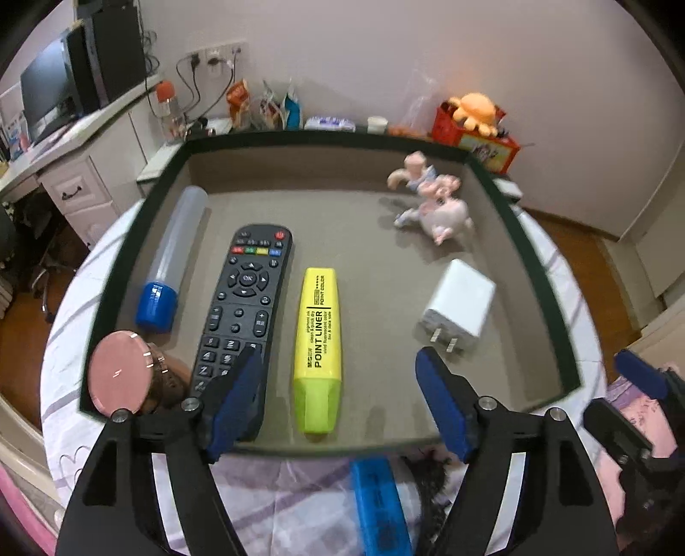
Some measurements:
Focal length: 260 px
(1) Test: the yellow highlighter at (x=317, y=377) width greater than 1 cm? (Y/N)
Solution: Y
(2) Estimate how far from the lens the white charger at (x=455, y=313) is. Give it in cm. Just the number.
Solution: 15.0
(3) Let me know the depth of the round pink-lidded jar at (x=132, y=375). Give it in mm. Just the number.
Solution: 87
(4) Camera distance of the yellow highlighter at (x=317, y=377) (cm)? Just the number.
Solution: 13.2
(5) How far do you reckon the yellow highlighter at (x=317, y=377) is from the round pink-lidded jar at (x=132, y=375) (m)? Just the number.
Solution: 0.094
